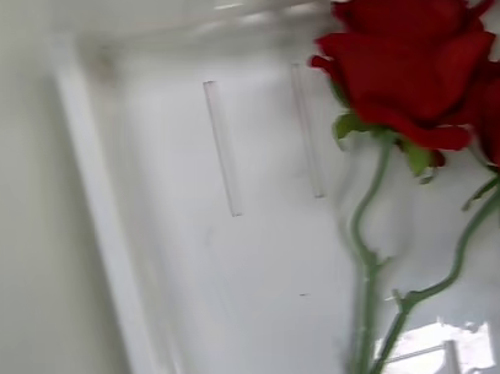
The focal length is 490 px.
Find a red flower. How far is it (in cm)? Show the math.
Pixel: (413, 64)
Edges: (319, 39), (474, 77)
Size in the image = sqrt((474 - 319)^2 + (77 - 39)^2) = 160 px
Actual size ≈ 7.5 cm
Distance from the camera = focal length * actual size / size in the image = 490 * 7.5 / 160 = 23.0 cm
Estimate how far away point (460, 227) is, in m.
0.274
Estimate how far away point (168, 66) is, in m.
0.253
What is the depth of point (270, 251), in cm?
26.7
